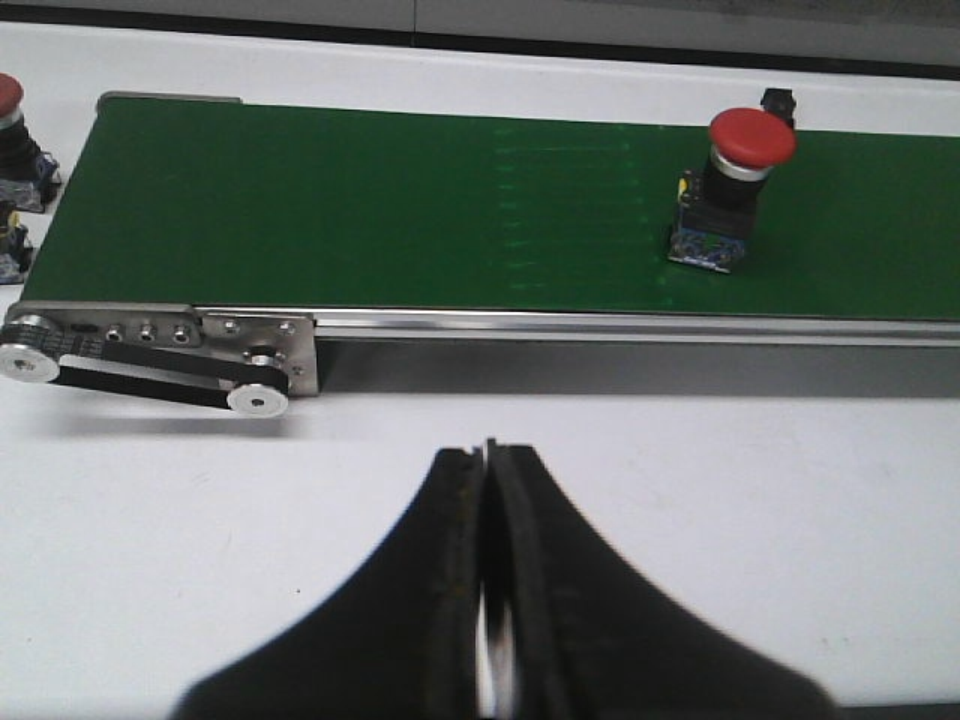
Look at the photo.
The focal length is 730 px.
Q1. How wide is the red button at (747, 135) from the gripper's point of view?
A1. I'd estimate 4.0 cm.

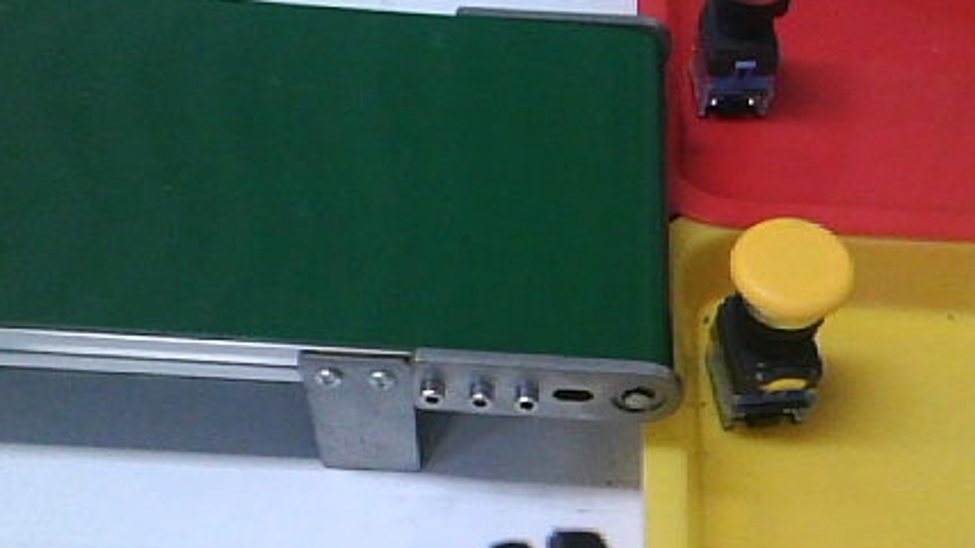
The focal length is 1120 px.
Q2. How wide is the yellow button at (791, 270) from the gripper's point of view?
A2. I'd estimate 3.6 cm.

